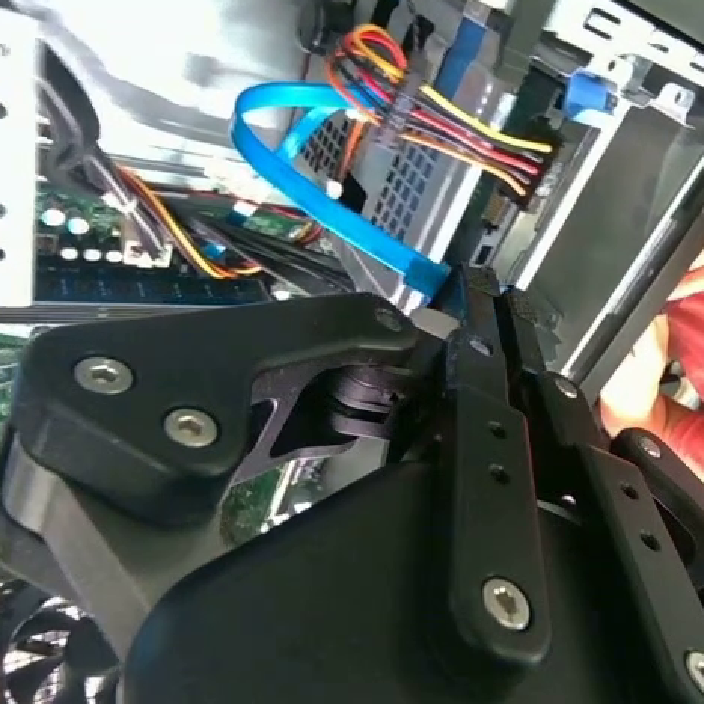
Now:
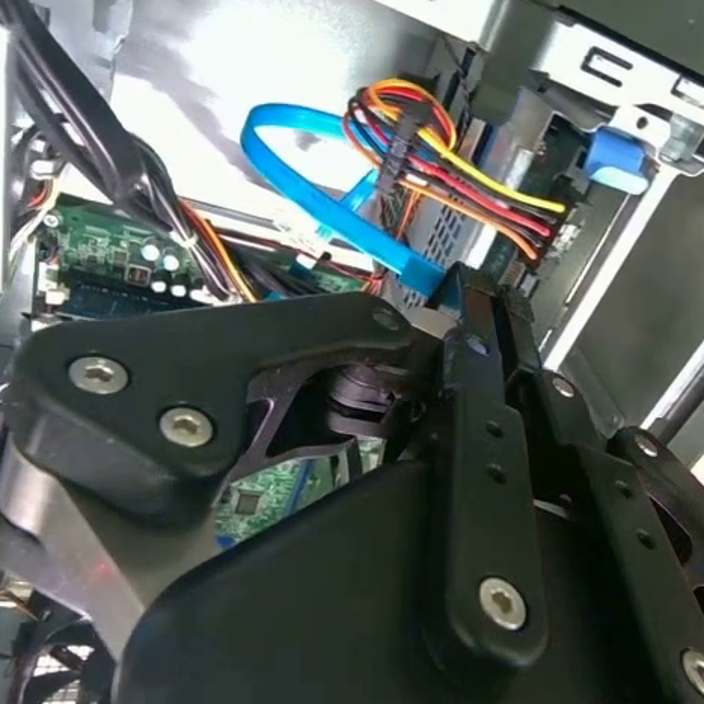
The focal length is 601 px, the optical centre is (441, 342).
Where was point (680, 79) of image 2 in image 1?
[654, 29]
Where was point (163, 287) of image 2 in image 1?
[74, 253]
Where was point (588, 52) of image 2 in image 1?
[590, 11]
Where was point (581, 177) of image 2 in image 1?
[557, 116]
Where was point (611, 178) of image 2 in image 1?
[587, 118]
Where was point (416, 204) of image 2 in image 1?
[362, 136]
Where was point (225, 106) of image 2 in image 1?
[111, 40]
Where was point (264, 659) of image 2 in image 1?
on the gripper
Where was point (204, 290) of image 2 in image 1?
[126, 250]
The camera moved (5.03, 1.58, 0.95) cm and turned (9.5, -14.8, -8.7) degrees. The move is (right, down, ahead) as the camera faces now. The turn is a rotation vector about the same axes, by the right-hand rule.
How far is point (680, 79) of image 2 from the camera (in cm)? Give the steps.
In image 1: (654, 29)
Lens distortion: small
With the camera's turn undone = (654, 29) rotated by (-9.5, 14.8, 8.7) degrees = (871, 161)
Disparity in x = 871 - 680 = 191 px
Pixels from centre = 871 - 441 = 430 px
Depth = (focal length × move right - pixels from centre × move ahead) / disparity = (601 × 5.03 - 430 × 0.95) / 191 = (3023.03 - 408.5) / 191 = 2614.53 / 191 = 13.7 cm
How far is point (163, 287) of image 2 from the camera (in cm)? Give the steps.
In image 1: (74, 253)
Lens distortion: small
With the camera's turn undone = (74, 253) rotated by (-9.5, 14.8, 8.7) degrees = (273, 321)
Disparity in x = 273 - 163 = 110 px
Pixels from centre = 273 - 441 = -168 px
Depth = (focal length × move right - pixels from centre × move ahead) / disparity = (601 × 5.03 - (-168) × 0.95) / 110 = (3023.03 - (-159.6)) / 110 = 3182.63 / 110 = 28.9 cm
